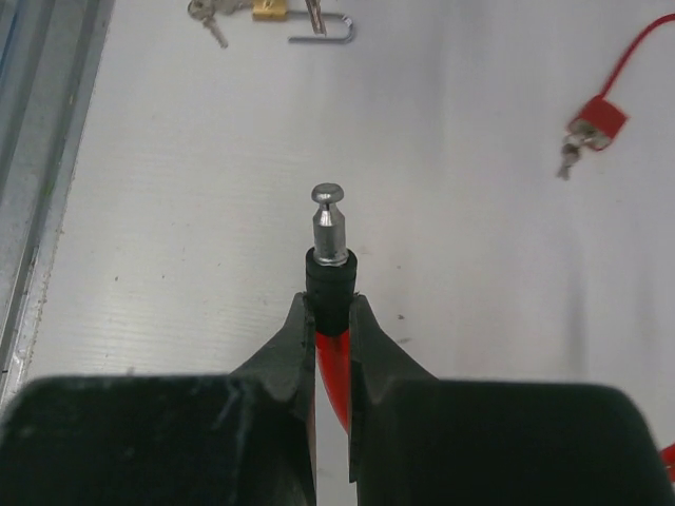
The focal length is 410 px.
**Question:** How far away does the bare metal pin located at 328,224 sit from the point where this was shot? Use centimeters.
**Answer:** 12.2 centimeters

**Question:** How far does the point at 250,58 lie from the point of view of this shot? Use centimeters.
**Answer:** 31.1 centimeters

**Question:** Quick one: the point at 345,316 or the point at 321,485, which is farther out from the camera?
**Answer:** the point at 321,485

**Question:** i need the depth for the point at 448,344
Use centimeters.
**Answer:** 28.8 centimeters

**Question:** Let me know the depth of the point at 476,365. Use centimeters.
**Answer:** 28.8 centimeters

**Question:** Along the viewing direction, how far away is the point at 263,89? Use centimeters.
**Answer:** 30.7 centimeters

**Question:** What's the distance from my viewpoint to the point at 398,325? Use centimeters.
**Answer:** 28.6 centimeters

